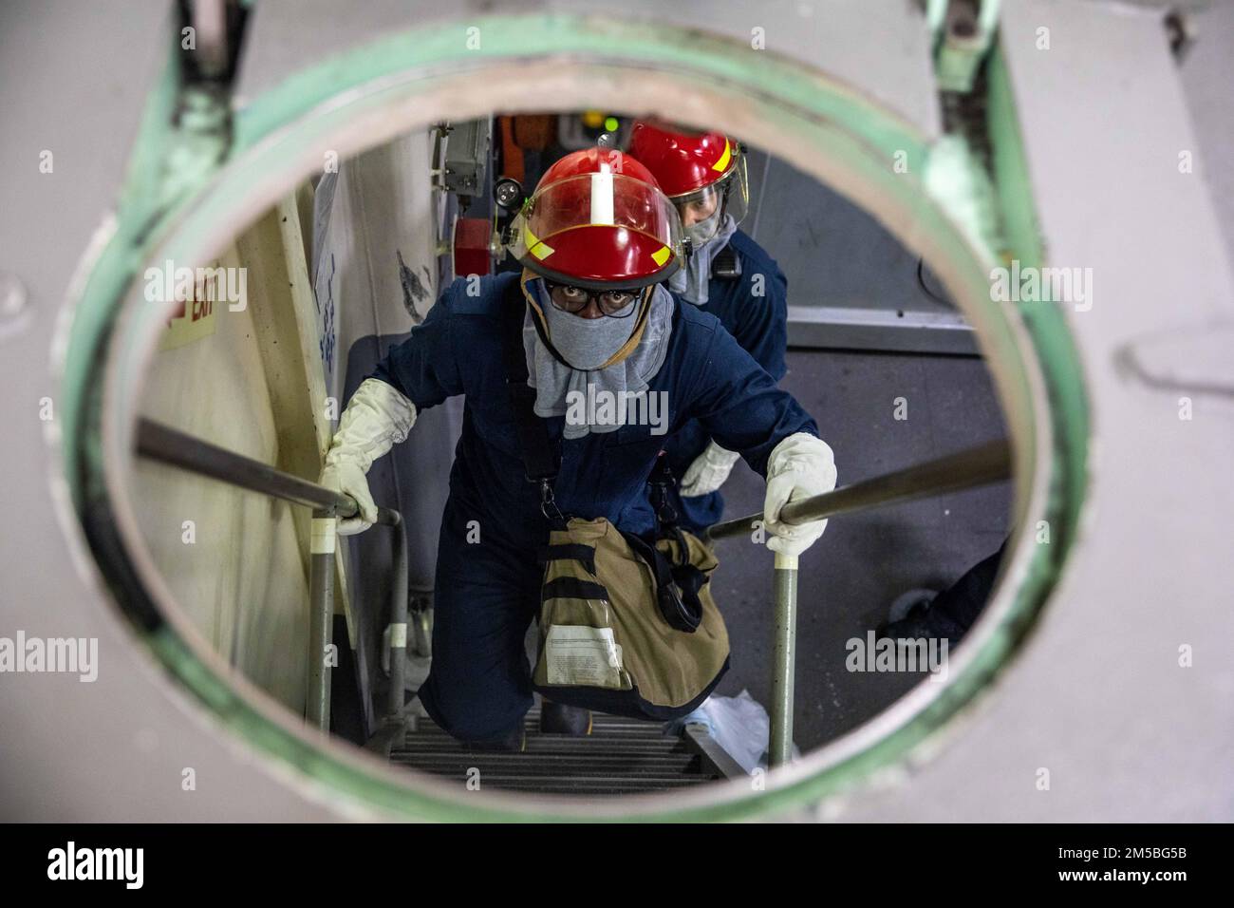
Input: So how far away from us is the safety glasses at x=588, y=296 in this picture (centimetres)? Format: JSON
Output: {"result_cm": 241.5}
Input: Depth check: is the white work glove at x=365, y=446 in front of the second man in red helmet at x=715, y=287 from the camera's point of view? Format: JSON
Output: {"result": true}
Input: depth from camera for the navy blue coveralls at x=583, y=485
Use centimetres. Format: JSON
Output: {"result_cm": 264.1}
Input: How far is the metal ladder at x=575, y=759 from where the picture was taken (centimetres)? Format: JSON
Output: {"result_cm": 286.4}
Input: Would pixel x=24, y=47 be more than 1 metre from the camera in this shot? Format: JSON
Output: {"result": true}
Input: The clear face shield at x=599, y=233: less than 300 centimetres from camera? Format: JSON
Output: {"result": true}
